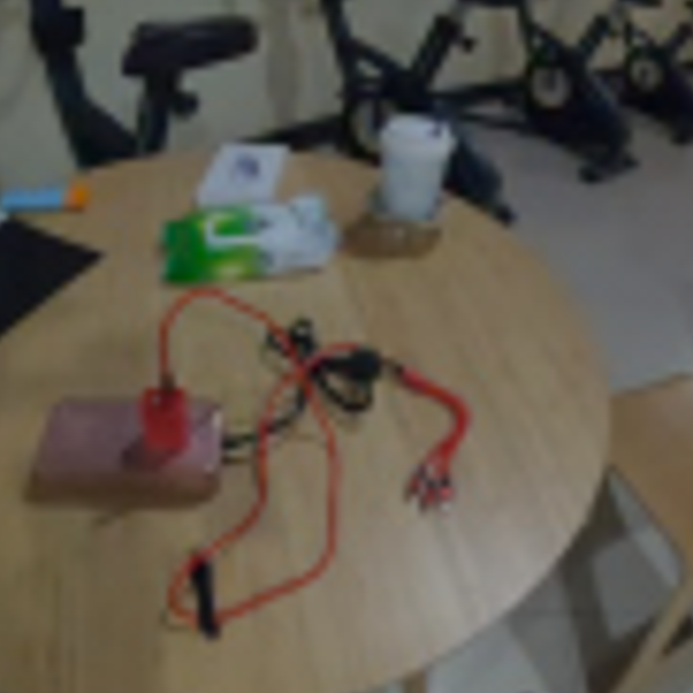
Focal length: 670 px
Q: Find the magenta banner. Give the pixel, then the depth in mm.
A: not in frame
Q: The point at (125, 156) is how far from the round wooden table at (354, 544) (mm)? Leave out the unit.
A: 1410
